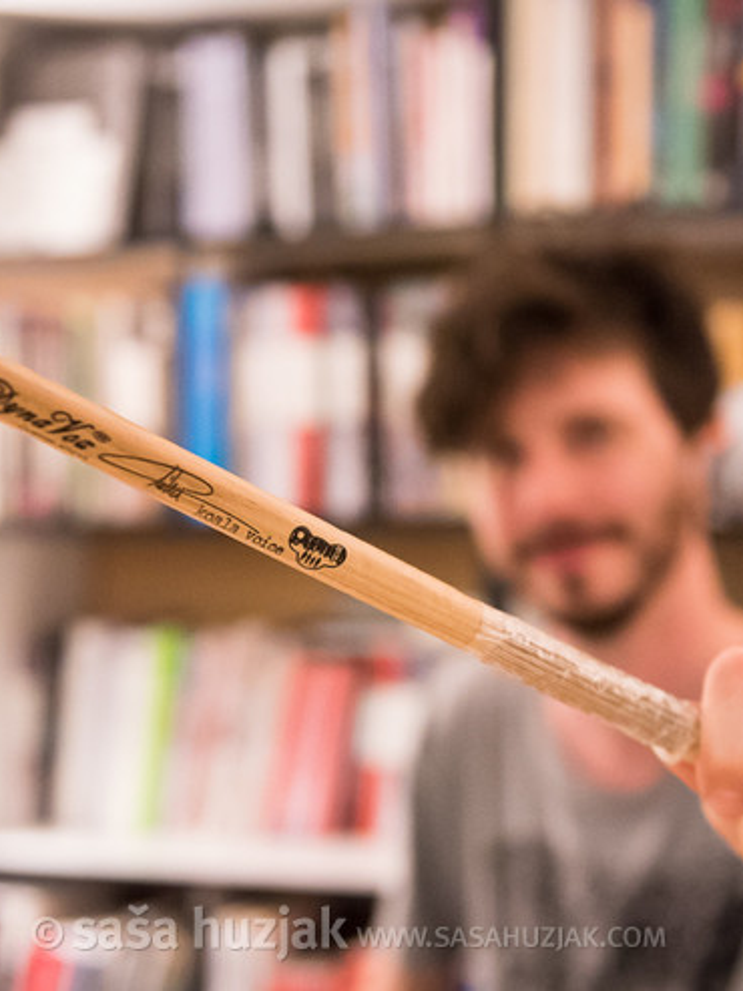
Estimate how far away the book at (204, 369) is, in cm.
142.3
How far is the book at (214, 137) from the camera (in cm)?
143.3
